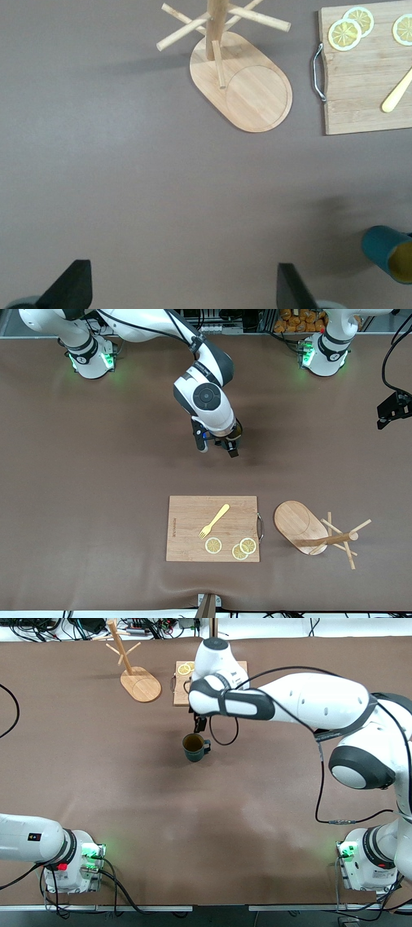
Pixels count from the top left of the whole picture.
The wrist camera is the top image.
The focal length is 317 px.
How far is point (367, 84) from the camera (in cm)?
59.8
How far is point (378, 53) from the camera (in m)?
0.59
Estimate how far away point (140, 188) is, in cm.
62.8
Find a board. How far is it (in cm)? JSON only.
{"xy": [372, 99], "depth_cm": 60.1}
